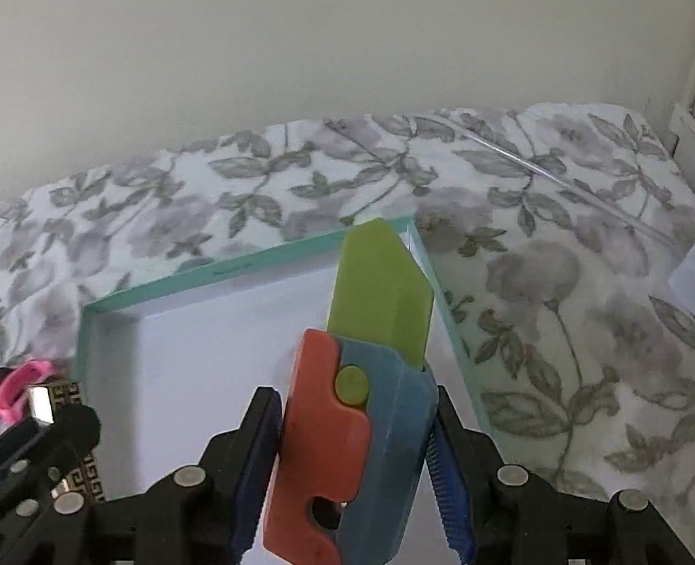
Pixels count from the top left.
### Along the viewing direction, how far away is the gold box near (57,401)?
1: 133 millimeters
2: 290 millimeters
1

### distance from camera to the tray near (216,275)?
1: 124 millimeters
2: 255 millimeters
2

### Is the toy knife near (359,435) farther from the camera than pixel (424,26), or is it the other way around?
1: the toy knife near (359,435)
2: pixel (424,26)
2

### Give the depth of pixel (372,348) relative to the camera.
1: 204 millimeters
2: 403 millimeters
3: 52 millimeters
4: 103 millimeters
4

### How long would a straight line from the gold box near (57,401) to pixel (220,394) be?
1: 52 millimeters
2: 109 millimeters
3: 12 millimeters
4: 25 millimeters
2

